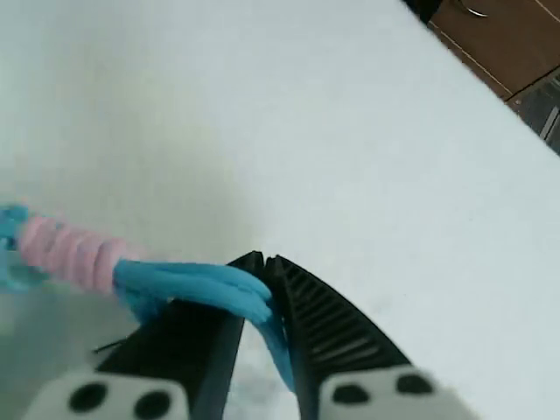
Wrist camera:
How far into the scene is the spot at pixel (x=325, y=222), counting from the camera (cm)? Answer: 18.0 centimeters.
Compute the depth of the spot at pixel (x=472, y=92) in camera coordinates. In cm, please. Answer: 23.9 centimeters.
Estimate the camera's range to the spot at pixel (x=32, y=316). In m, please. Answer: 0.134 meters.
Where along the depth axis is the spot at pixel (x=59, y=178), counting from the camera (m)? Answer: 0.149 meters.
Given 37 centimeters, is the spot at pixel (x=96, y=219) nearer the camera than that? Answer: Yes.
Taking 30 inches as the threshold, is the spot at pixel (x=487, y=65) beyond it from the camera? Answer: Yes.
